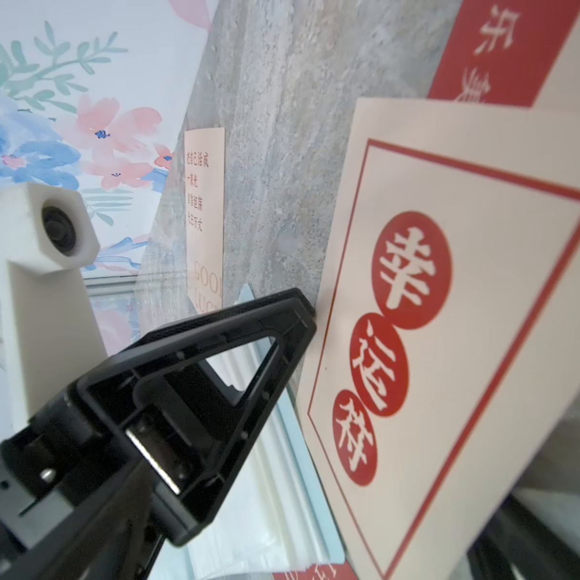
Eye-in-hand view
(1) State the distance between the gripper fingertips and the red card near <506, 37>. I need it in cm.
Solution: 11.8
